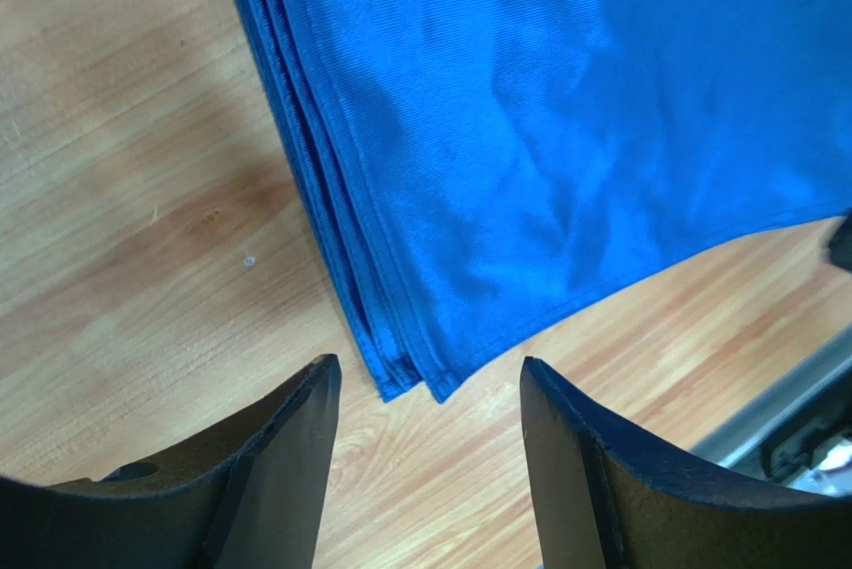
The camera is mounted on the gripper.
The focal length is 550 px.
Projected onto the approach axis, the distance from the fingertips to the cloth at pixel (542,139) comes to 7.1 centimetres.
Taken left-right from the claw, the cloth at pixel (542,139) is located 3.6 centimetres right.
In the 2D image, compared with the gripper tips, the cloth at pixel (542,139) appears higher.
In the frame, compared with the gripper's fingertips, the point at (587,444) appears lower.
